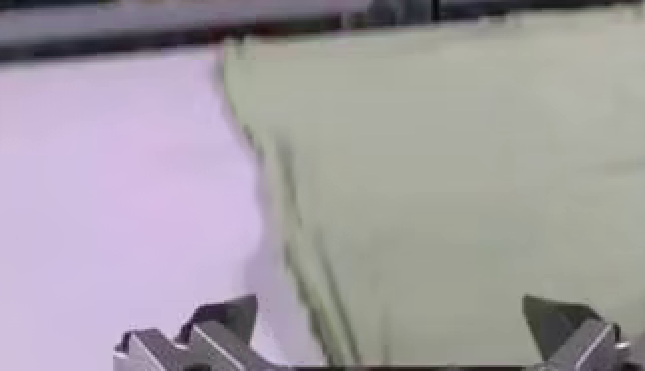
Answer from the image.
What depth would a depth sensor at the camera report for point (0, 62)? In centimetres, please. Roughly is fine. It's about 121 cm away.
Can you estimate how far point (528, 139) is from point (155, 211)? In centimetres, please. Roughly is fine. Straight line: 26 cm.
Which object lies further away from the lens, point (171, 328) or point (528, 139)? Point (528, 139) is more distant.
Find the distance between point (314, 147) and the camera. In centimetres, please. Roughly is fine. About 45 cm.
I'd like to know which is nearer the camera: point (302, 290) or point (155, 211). point (302, 290)
